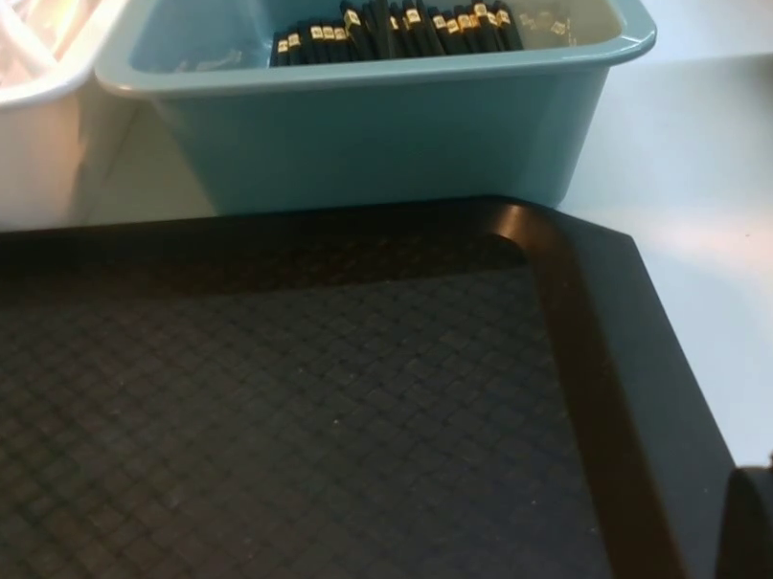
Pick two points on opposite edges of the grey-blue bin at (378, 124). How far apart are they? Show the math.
True size ≈ 20.1 cm
Opposite edges: (99, 78), (605, 78)
Size in pixels = 605 − 99 = 506 px
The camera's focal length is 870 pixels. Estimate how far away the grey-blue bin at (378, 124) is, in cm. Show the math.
Distance from the camera = focal length × true size ÷ size in pixels = 870 × 20.1 ÷ 506 = 34.6 cm
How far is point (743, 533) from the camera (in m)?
0.10
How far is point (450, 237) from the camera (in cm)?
38.6
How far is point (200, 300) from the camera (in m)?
0.36
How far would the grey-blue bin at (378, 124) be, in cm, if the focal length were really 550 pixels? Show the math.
Distance from the camera = focal length × true size ÷ size in pixels = 550 × 20.1 ÷ 506 = 21.8 cm
